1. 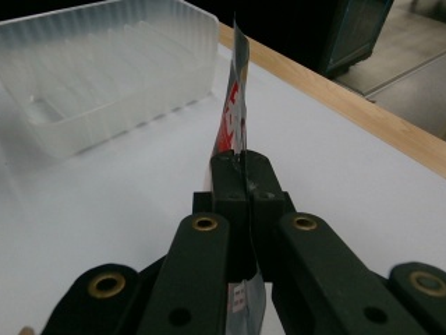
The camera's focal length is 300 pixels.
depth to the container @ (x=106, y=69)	0.408 meters
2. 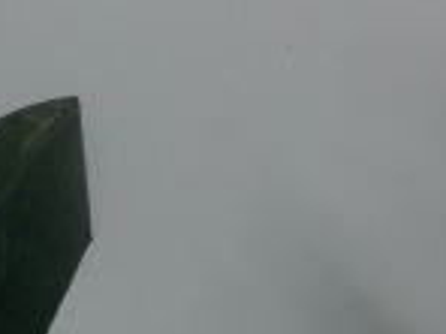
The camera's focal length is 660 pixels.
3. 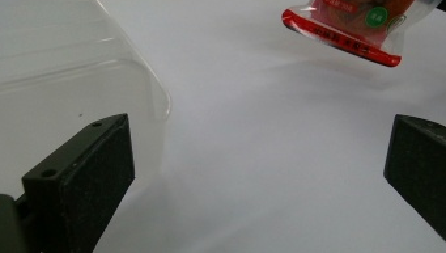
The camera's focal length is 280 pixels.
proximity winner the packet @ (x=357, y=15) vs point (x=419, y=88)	the packet @ (x=357, y=15)
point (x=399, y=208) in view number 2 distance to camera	0.170 meters
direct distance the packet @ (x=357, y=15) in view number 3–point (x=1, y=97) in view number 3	0.251 meters
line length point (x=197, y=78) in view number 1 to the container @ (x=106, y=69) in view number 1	0.139 meters
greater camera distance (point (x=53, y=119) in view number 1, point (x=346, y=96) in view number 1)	point (x=346, y=96) in view number 1
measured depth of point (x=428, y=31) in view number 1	2.295 meters
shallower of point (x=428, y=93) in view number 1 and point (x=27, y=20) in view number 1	point (x=27, y=20) in view number 1
